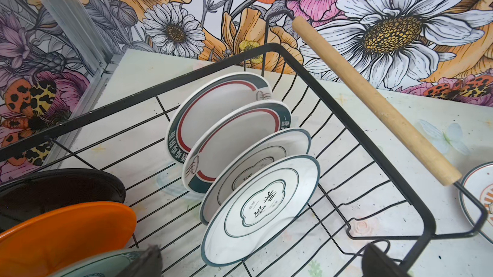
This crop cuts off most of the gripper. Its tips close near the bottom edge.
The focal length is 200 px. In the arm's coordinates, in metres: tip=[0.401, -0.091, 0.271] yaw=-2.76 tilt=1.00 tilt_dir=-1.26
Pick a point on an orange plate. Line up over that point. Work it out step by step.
Orange plate: at (78, 232)
Where the gripper would land: (244, 266)
Gap right in the image ≈ -0.212 m
Gap up in the image ≈ 0.036 m
Image right, in the arm's axes = (cos(yaw), sin(yaw)) = (cos(-2.76), sin(-2.76)) = (-0.928, -0.372)
Image up, in the arm's axes = (-sin(yaw), cos(yaw)) = (0.372, -0.928)
Move = gap right · image right + gap up · image up = -0.212 · (-0.928, -0.372) + 0.036 · (0.372, -0.928) = (0.210, 0.045) m
New position = tip + move = (0.401, -0.091) + (0.210, 0.045) = (0.611, -0.046) m
Distance to move = √(0.210² + 0.045²) = 0.215 m
Lined up to begin with (within 0.02 m)? 0.215 ≥ 0.02, so no
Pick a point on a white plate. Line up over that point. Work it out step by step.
White plate: at (267, 202)
Where the gripper would land: (244, 266)
Gap right in the image ≈ 0.027 m
Gap up in the image ≈ 0.069 m
Image right, in the arm's axes = (cos(yaw), sin(yaw)) = (cos(-2.76), sin(-2.76)) = (-0.928, -0.372)
Image up, in the arm's axes = (-sin(yaw), cos(yaw)) = (0.372, -0.928)
Move = gap right · image right + gap up · image up = 0.027 · (-0.928, -0.372) + 0.069 · (0.372, -0.928) = (0.001, -0.074) m
New position = tip + move = (0.401, -0.091) + (0.001, -0.074) = (0.402, -0.165) m
Distance to move = √(0.001² + (-0.074)²) = 0.074 m
Lined up to begin with (within 0.02 m)? 0.074 ≥ 0.02, so no
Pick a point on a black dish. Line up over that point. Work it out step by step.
Black dish: at (44, 191)
Where the gripper would land: (244, 266)
Gap right in the image ≈ -0.231 m
Gap up in the image ≈ 0.069 m
Image right, in the arm's axes = (cos(yaw), sin(yaw)) = (cos(-2.76), sin(-2.76)) = (-0.928, -0.372)
Image up, in the arm's axes = (-sin(yaw), cos(yaw)) = (0.372, -0.928)
Move = gap right · image right + gap up · image up = -0.231 · (-0.928, -0.372) + 0.069 · (0.372, -0.928) = (0.240, 0.022) m
New position = tip + move = (0.401, -0.091) + (0.240, 0.022) = (0.641, -0.069) m
Distance to move = √(0.240² + 0.022²) = 0.241 m
Lined up to begin with (within 0.02 m)? 0.241 ≥ 0.02, so no
